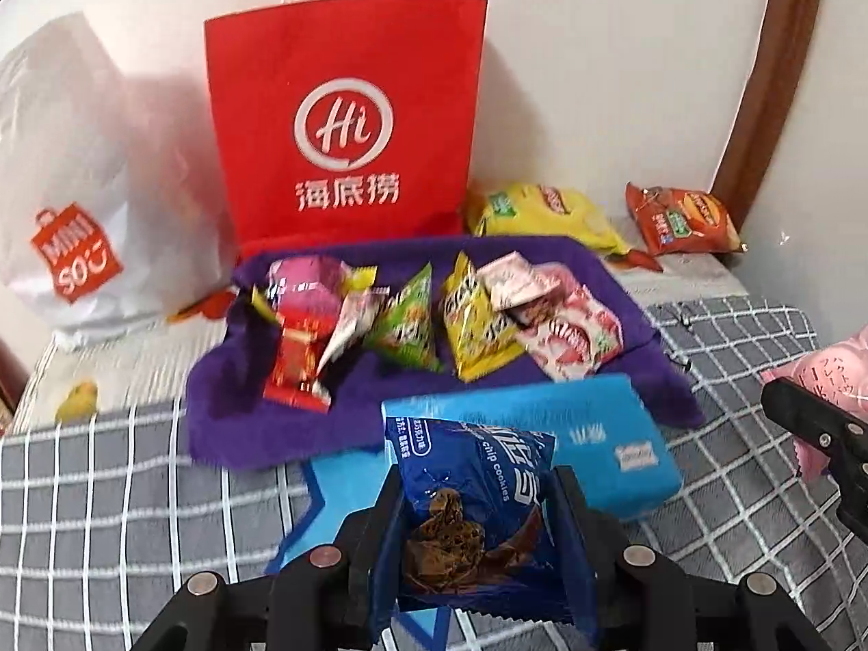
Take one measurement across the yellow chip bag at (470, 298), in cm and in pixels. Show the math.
True size ≈ 9.2 cm
Edges: (458, 256), (492, 371)
Size in pixels = √((492 − 458)² + (371 − 256)²) = 120 px
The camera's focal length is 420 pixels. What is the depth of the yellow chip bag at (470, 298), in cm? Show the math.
Depth = focal length × true size / size in pixels = 420 × 9.2 / 120 = 32.2 cm
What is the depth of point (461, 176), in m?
0.357
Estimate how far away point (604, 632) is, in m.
0.064
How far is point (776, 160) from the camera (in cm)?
47.2
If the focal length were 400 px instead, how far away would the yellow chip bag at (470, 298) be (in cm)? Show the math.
Depth = focal length × true size / size in pixels = 400 × 9.2 / 120 = 30.7 cm
